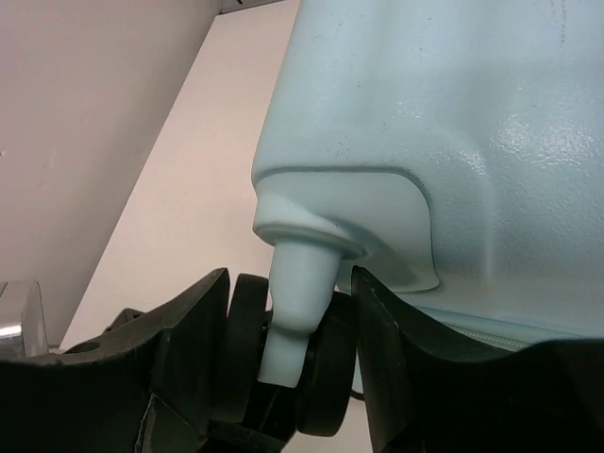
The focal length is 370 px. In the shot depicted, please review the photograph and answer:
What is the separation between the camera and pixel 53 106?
0.516 m

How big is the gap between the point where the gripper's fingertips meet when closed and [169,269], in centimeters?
36.3

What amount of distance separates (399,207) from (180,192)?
46.2 cm

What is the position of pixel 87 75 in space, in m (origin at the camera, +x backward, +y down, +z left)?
(-0.542, -0.225, 0.319)

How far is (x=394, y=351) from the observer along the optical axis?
0.083 metres

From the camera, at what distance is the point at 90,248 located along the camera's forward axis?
0.601 m

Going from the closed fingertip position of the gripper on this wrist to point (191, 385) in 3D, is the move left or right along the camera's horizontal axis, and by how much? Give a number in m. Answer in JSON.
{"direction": "left", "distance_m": 0.025}

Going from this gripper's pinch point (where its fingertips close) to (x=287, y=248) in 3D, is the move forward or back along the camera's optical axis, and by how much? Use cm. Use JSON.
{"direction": "back", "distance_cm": 2.7}

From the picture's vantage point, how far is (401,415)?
77mm

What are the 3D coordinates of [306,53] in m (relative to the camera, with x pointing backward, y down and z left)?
(-0.128, -0.061, -0.001)

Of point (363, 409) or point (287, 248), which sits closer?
point (287, 248)

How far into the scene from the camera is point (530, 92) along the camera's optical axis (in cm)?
9.2

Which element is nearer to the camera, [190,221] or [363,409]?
[363,409]

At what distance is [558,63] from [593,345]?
3.45 inches

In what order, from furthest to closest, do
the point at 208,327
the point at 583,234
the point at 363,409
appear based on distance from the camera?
the point at 363,409 → the point at 208,327 → the point at 583,234

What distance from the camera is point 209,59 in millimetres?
628

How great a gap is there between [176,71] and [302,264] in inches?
25.40

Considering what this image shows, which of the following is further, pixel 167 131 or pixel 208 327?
pixel 167 131

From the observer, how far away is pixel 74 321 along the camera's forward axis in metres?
0.522

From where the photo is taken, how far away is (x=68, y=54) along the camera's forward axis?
0.517 meters

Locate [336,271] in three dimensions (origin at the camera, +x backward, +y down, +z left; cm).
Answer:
(-12.5, 1.5, -1.1)

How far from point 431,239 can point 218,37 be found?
66.8 centimetres

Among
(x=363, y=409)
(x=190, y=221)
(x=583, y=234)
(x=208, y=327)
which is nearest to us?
(x=583, y=234)

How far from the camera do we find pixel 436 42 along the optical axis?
108mm

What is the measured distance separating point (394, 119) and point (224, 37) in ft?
2.074

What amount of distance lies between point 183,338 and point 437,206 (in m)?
0.075

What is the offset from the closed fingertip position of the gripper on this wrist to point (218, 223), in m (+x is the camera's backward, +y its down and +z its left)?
(-0.311, -0.025, 0.100)
